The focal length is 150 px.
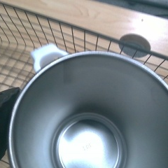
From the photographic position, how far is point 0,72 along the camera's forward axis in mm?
205

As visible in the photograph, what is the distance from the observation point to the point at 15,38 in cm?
23.9

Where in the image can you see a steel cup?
(91,139)

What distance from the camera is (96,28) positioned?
25.6 cm

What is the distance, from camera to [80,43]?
0.789 ft

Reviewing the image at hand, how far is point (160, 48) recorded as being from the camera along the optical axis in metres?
0.239

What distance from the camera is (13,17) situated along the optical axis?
26.2cm

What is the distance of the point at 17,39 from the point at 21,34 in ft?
0.043

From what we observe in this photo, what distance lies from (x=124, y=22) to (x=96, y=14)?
53mm

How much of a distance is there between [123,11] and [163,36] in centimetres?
8.5

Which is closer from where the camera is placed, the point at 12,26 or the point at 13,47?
the point at 13,47

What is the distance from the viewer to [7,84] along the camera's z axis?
196 millimetres

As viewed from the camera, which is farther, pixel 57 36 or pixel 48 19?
pixel 57 36

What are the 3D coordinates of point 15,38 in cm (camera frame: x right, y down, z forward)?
(-10.4, -6.9, 23.0)

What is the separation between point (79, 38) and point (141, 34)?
4.05 inches

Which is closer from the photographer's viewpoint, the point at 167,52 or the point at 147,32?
the point at 167,52

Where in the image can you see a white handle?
(46,55)

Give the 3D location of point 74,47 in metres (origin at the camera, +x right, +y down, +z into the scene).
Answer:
(-0.014, -0.056, 0.230)

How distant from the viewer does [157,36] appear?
0.251 m
